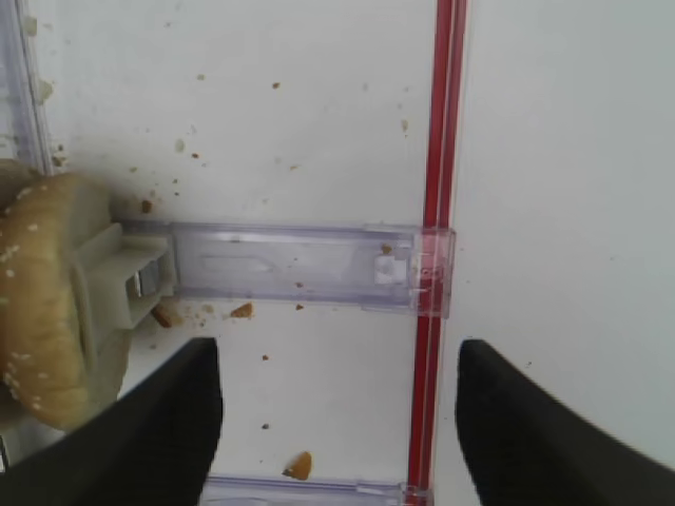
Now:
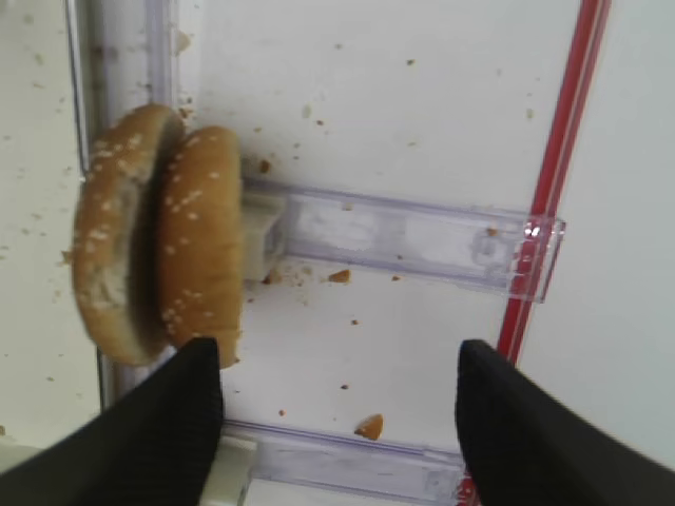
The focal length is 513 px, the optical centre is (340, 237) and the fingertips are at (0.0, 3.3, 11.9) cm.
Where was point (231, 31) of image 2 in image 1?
[91, 74]
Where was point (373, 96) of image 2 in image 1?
[244, 123]
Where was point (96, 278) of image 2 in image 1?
out of view
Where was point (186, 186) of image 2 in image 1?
[5, 241]
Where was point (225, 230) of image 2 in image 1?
[46, 284]
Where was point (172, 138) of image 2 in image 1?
[8, 191]
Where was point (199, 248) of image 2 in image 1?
[20, 307]
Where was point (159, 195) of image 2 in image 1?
out of view
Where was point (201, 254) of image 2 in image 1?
[24, 313]
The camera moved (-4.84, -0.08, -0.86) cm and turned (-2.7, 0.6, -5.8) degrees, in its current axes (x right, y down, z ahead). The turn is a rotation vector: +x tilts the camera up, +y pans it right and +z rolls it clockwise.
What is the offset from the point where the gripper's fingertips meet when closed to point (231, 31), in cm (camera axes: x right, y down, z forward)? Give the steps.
Match in image 1: (91, 74)
Lens distortion: small
With the camera's turn undone = (91, 74) rotated by (2.7, -0.6, 5.8) degrees = (99, 21)
Shift in x = 99 − 231 = -132 px
Pixels from centre = 99 − 340 = -241 px
Depth = (focal length × move right − pixels from centre × move ahead) ÷ shift = (513 × (-4.84) − (-241) × (-0.86)) ÷ (-132) = (-2482.92 − 207.26) ÷ (-132) = -2690.18 ÷ (-132) = 20.4 cm
Right of the camera = (x − centre x) × depth ÷ focal length = (231 − 340) × 20.4 ÷ 513 = -4.3 cm
Down from the camera = (y − centre y) × depth ÷ focal length = (31 − 237) × 20.4 ÷ 513 = -8.2 cm
Offset = (right, down, depth) − fingertips = (-4.3, -8.2, 20.4) − (0.0, 3.3, 11.9) = (-4.3, -11.5, 8.5) cm
Would closing now pinch that exact spot? no
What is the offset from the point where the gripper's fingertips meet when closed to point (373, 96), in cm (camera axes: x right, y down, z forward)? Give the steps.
Match in image 1: (244, 123)
Lens distortion: small
With the camera's turn undone = (244, 123) rotated by (2.7, -0.6, 5.8) degrees = (251, 88)
Shift in x = 251 − 373 = -122 px
Pixels from centre = 251 − 340 = -89 px
Depth = (focal length × move right − pixels from centre × move ahead) ÷ shift = (513 × (-4.84) − (-89) × (-0.86)) ÷ (-122) = (-2482.92 − 76.54) ÷ (-122) = -2559.46 ÷ (-122) = 21.0 cm
Right of the camera = (x − centre x) × depth ÷ focal length = (373 − 340) × 21.0 ÷ 513 = 1.4 cm
Down from the camera = (y − centre y) × depth ÷ focal length = (96 − 237) × 21.0 ÷ 513 = -5.8 cm
Offset = (right, down, depth) − fingertips = (1.4, -5.8, 21.0) − (0.0, 3.3, 11.9) = (1.4, -9.1, 9.1) cm
Would closing now pinch that exact spot? no
